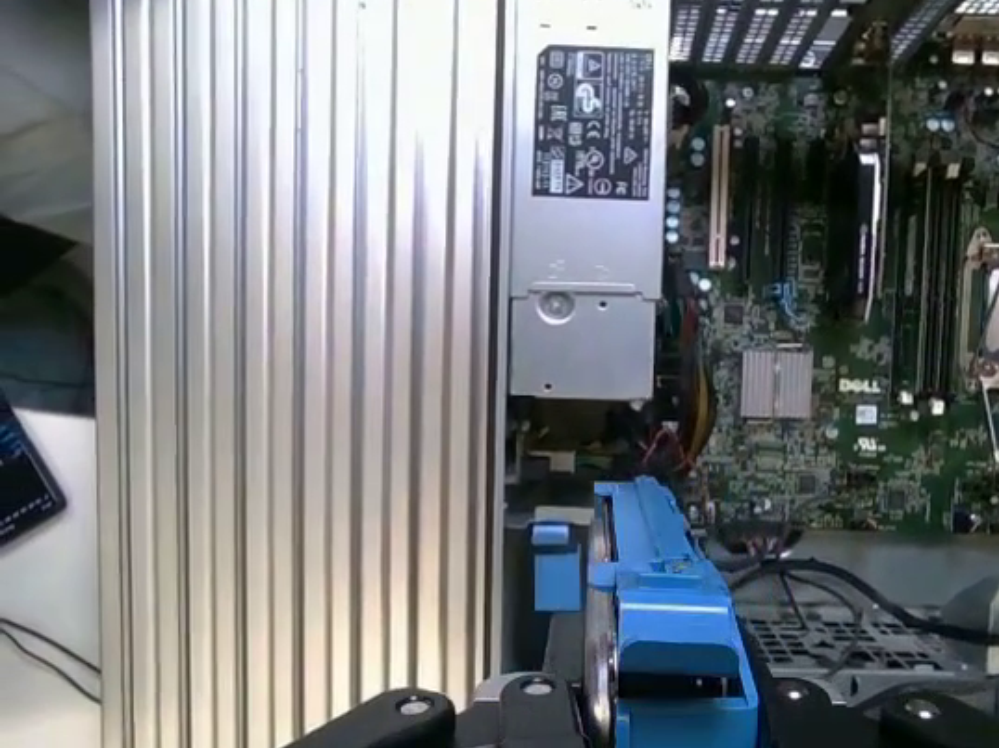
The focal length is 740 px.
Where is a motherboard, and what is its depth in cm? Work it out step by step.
Position in the image: (918, 284)
Opposite edges: (905, 531), (928, 69)
Span in pixels = sqrt((928 - 905)**2 + (531 - 69)**2) = 463 px
Actual span ~ 29.0 cm
Depth = focal length * actual span / span in pixels = 740 * 29.0 / 463 = 46.3 cm
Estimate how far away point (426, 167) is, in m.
0.479
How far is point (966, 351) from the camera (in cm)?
46.2
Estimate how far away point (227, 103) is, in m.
0.475
